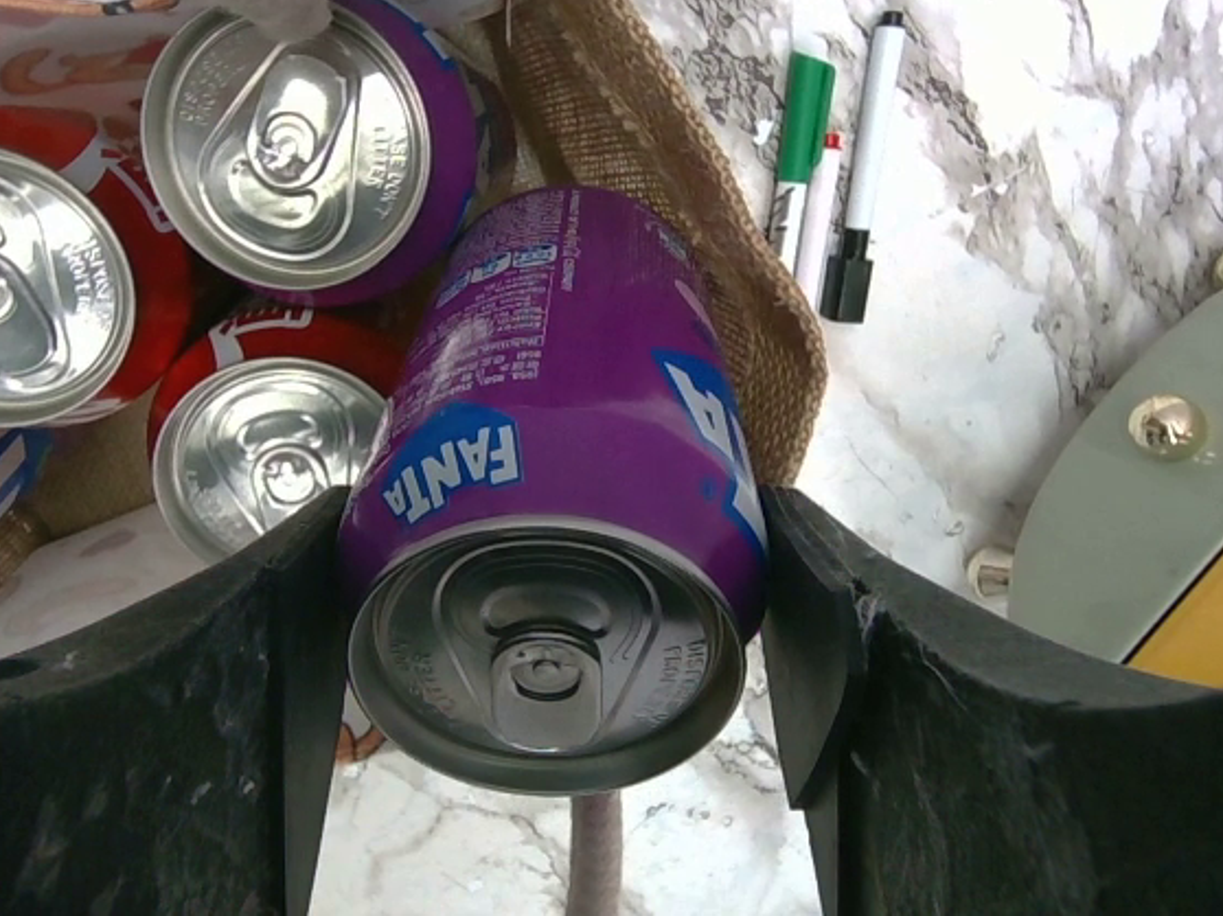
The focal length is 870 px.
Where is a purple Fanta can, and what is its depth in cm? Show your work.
Pixel: (555, 434)
Edges: (348, 509), (750, 475)
Size in the image = √((750 - 348)² + (509 - 475)²) = 403 px
Actual size ≈ 5.7 cm
Depth = focal length × actual size / size in the image = 870 × 5.7 / 403 = 12.3 cm
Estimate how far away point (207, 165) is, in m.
0.160
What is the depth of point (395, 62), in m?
0.158
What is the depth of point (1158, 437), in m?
0.288
